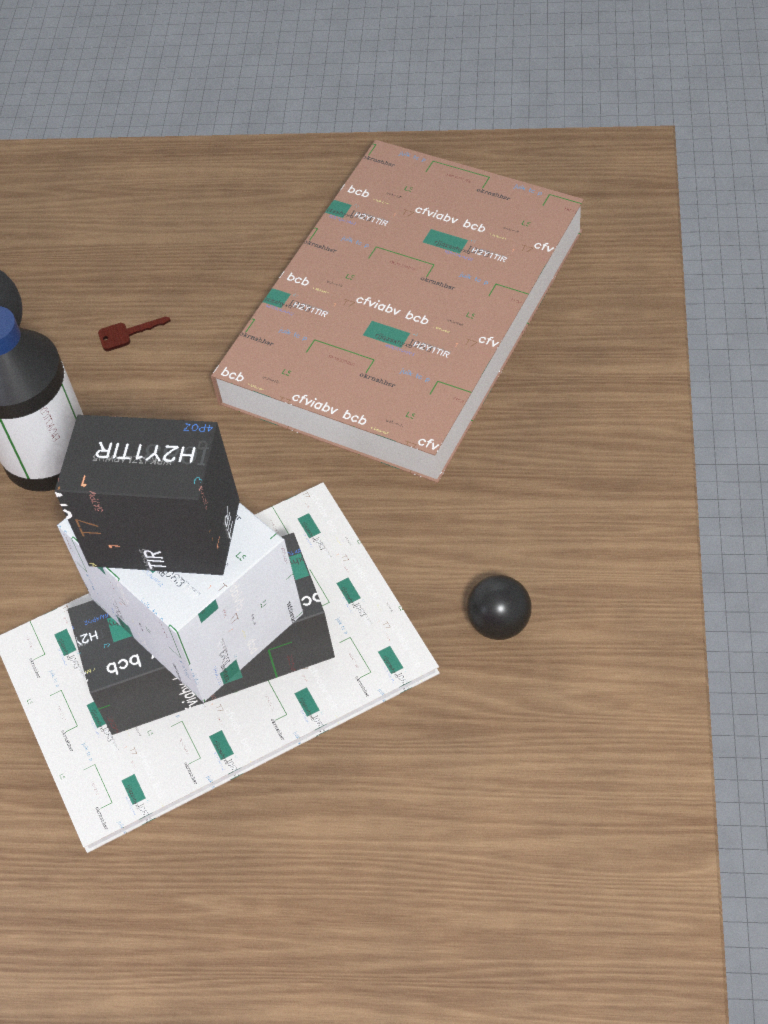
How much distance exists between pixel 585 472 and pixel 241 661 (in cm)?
27.9

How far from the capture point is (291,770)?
911 mm

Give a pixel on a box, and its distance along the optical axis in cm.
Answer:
(149, 494), 76.2 cm

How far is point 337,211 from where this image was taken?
1.123 m

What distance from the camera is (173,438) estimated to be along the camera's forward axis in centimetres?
78.0

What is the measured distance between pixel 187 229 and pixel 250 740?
1.445ft

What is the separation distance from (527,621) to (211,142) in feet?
1.689

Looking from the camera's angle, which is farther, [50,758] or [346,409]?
[346,409]

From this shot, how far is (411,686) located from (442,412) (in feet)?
0.621

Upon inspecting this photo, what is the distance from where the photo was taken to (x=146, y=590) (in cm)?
81.7

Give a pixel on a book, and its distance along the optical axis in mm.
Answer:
(401, 308), 1065 mm

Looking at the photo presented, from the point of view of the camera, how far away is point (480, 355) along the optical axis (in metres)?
1.035

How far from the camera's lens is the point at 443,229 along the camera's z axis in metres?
1.103

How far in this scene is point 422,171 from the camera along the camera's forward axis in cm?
113.8

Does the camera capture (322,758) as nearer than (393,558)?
Yes

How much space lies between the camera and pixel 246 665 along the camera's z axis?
2.992 feet

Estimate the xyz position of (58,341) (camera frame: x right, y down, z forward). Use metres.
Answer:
(-0.237, -0.124, 1.117)

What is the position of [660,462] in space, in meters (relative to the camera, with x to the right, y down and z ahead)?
(0.182, -0.033, 1.012)

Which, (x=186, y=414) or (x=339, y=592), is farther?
(x=186, y=414)
